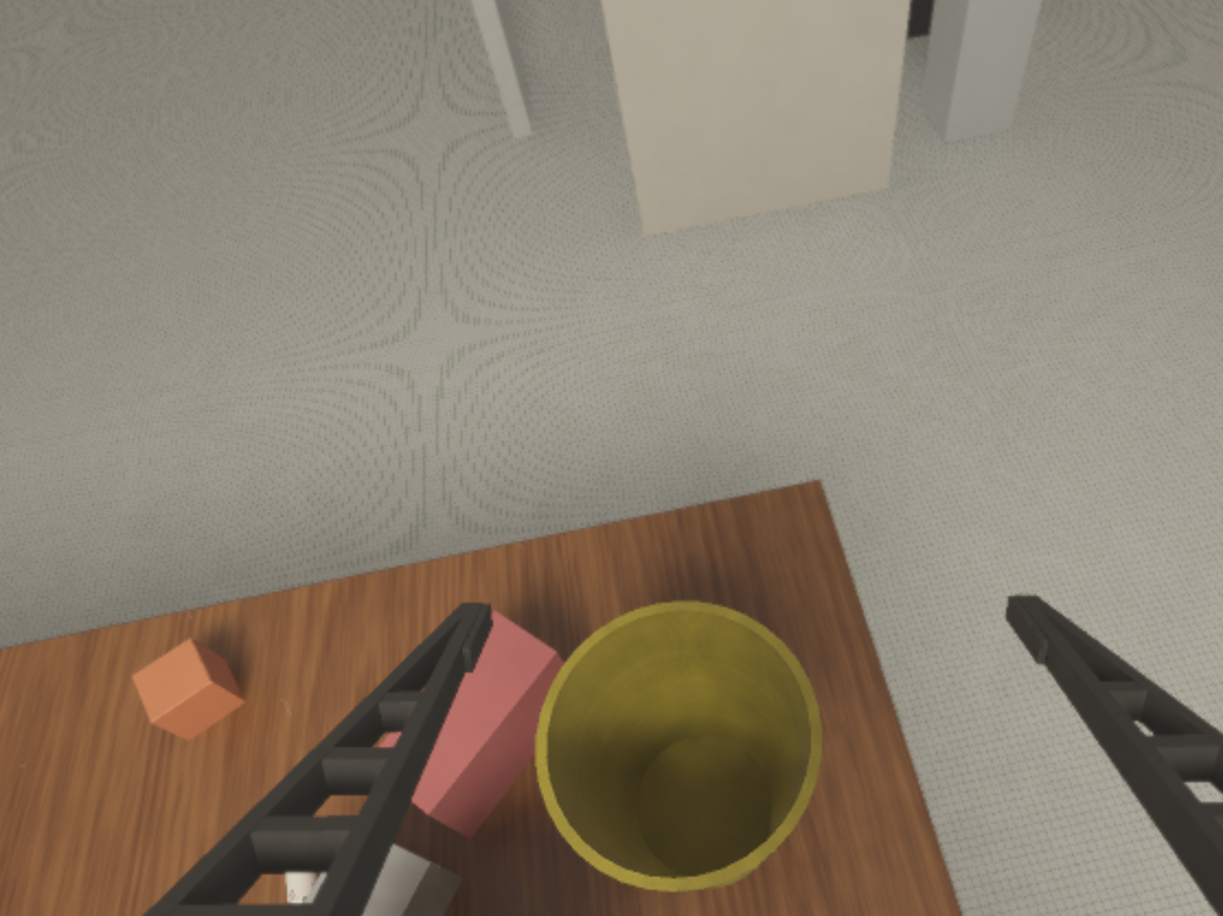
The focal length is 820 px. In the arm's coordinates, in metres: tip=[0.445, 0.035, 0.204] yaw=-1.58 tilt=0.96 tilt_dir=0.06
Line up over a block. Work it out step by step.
Block: at (487, 728)
Where the gripper would land, going straight down: (768, 817)
Offset right in the image ≈ -0.094 m
Offset up in the image ≈ 0.024 m
Image right, in the arm's axes = (cos(yaw), sin(yaw)) = (cos(-1.58), sin(-1.58)) = (-0.009, -1.000)
Image up, in the arm's axes = (-sin(yaw), cos(yaw)) = (1.000, -0.009)
Move = offset right × image right + offset up × image up = -0.094 × (-0.009, -1.000) + 0.024 × (1.000, -0.009) = (0.025, 0.094) m
Goal = tip + move = (0.445, 0.035) + (0.025, 0.094) = (0.470, 0.129) m
Length of the move = √(0.025² + 0.094²) = 0.097 m
Already lined up (within 0.02 m)? 0.097 ≥ 0.02, so no
